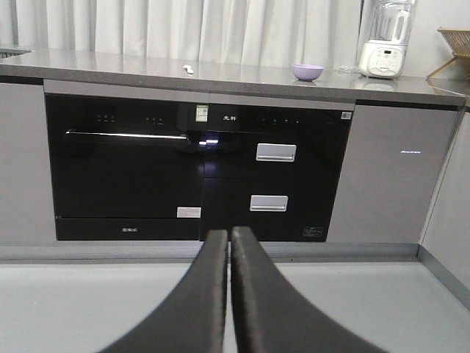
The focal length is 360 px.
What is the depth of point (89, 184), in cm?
142.8
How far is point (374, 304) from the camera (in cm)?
147.2
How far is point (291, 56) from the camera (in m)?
1.962
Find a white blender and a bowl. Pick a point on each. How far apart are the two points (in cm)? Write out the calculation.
White blender: at (384, 51), depth ≈ 173.8 cm
Bowl: at (305, 73), depth ≈ 145.9 cm
Difference across the image ≈ 46.3 cm
Depth difference = 173.8 - 145.9 = 27.9 cm
Straight-line distance = √(difference across the image² + depth difference²) = √(46.3² + 27.9²) = 54.1 cm
